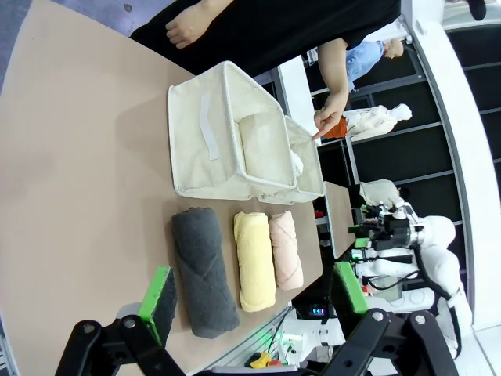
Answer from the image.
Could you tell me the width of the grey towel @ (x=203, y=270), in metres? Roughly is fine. 0.08
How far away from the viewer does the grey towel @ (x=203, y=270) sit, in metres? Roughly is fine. 0.42
